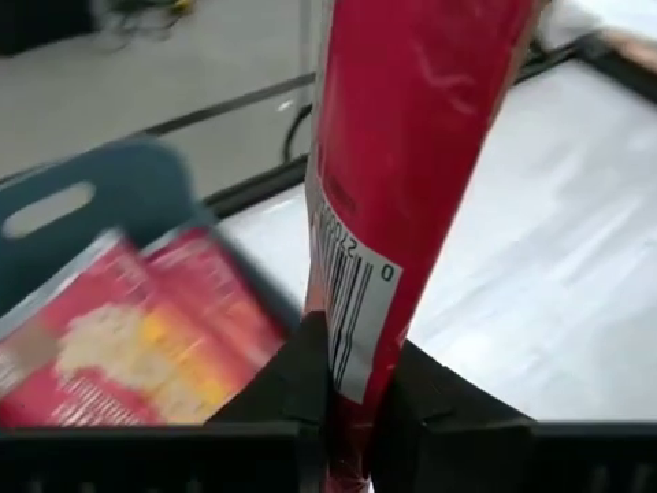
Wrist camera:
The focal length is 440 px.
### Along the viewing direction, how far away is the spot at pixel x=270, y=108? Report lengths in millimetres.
1841 mm or so.

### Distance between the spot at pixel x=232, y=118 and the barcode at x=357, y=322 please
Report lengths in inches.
72.0 in or so.

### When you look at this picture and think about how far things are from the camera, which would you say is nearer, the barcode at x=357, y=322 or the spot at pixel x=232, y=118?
The closer one is the barcode at x=357, y=322.

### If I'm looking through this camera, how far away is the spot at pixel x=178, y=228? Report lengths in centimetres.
I'd say 34.3 cm.

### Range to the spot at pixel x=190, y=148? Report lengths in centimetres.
It's 164.2 cm away.

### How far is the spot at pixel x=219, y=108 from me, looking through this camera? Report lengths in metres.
Depth: 1.803 m.

